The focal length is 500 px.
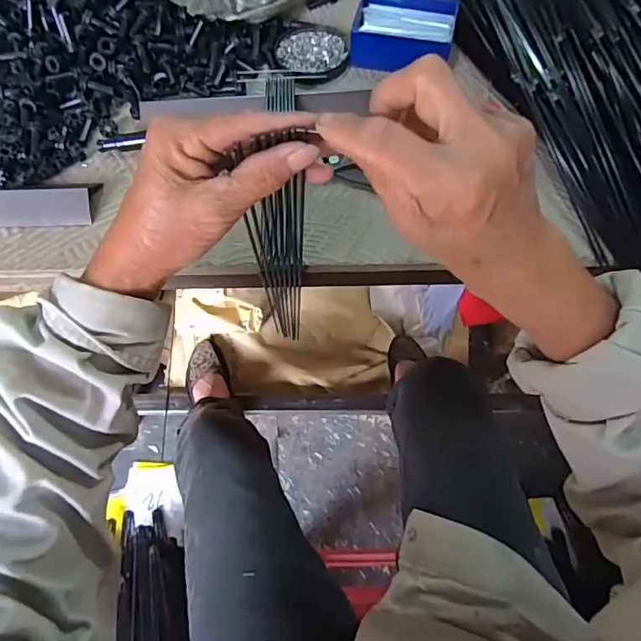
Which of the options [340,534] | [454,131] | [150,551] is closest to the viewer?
[454,131]

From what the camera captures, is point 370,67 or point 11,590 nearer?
point 11,590

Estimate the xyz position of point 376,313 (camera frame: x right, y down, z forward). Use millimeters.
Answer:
(132, -24, 1216)

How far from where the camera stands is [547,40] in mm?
500

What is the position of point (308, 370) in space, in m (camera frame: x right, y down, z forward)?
(-0.030, 0.104, 1.146)

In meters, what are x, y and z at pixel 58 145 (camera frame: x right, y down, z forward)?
(-0.272, -0.182, 0.491)

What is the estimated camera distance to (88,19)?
505 mm

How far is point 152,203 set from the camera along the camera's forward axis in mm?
231

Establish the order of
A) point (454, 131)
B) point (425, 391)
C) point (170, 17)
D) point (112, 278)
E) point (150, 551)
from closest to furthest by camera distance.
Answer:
point (454, 131) < point (112, 278) < point (170, 17) < point (425, 391) < point (150, 551)

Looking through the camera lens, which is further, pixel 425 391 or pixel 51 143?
pixel 425 391

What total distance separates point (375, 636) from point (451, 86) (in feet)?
1.40

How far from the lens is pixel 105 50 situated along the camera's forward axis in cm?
51.4

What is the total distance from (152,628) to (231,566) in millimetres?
529

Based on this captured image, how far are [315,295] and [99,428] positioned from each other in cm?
96.3

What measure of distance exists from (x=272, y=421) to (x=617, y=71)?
0.95 meters

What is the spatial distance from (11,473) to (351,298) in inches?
39.79

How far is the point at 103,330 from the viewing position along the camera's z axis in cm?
24.6

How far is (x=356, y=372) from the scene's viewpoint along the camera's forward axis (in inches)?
45.39

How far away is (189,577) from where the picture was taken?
1.821 feet

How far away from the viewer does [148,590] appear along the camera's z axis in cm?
94.3

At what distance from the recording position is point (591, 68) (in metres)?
0.47

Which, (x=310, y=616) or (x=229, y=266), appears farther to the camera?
(x=310, y=616)

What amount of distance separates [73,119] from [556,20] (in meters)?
0.52
